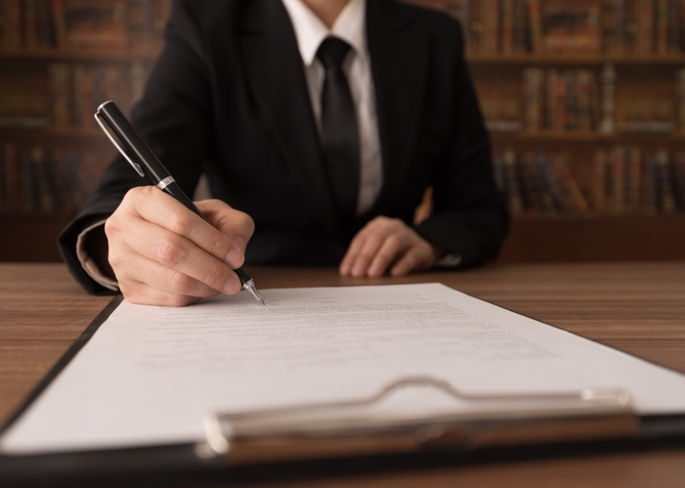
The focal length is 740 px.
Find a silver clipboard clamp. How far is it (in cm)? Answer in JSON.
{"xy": [418, 428], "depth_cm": 20.7}
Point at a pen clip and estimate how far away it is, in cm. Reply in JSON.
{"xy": [116, 144], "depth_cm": 37.8}
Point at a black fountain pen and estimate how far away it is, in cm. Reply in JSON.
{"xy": [152, 168], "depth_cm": 36.4}
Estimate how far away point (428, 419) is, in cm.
20.8
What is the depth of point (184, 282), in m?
0.342
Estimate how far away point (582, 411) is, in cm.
21.3
